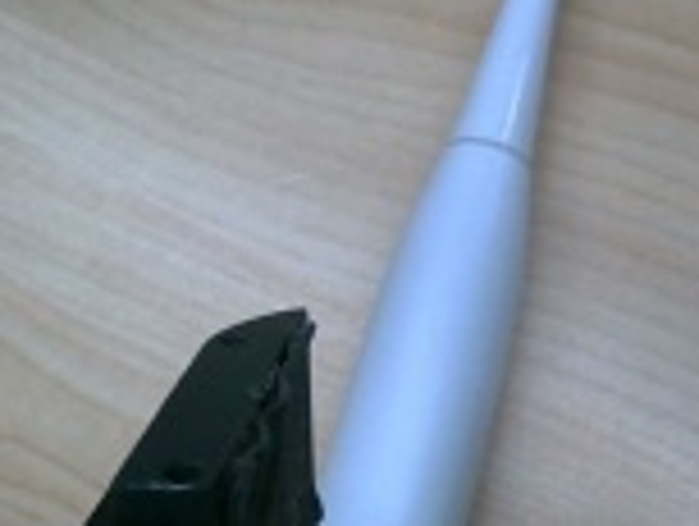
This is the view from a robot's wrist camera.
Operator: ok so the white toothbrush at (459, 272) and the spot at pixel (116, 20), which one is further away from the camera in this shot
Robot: the spot at pixel (116, 20)
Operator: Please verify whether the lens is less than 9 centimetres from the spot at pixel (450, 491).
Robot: no
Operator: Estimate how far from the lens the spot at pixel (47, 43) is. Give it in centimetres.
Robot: 21.9 centimetres
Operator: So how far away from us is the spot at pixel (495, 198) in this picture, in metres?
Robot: 0.168 metres
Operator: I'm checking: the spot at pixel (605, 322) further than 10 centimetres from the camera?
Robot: yes
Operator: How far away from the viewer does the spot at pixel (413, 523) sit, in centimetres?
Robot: 15.0 centimetres
